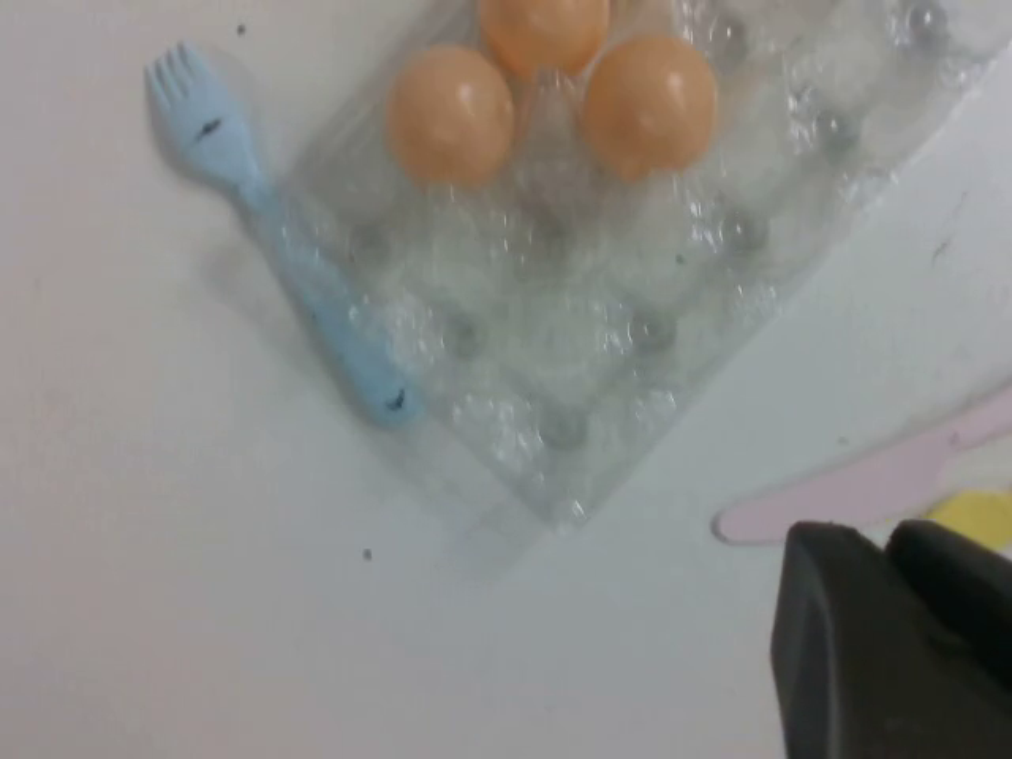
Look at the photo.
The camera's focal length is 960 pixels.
Operator: What width must the gripper clear to close on the egg at pixel (451,116)?
A: 2 inches B: 4 inches
Robot: A
Operator: Estimate depth: the box at pixel (633,317).
A: 25 inches B: 14 inches
Robot: B
